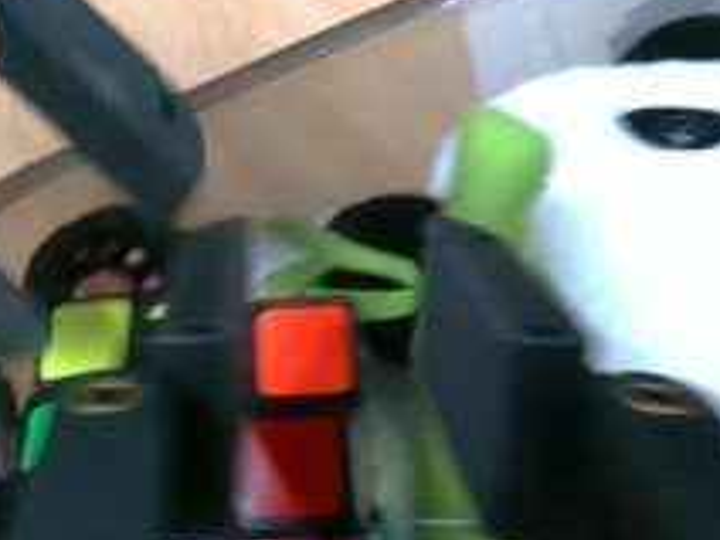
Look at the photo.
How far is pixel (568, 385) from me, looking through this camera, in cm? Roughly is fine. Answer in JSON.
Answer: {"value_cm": 8}
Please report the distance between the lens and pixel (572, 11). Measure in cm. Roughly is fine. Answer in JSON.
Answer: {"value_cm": 37}
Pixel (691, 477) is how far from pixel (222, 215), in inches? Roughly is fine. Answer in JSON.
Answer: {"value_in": 11}
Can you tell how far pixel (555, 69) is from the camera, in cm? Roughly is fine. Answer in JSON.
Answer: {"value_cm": 35}
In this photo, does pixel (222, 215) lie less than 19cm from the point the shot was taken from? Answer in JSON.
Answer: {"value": false}
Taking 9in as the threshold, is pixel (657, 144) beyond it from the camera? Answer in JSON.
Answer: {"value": false}
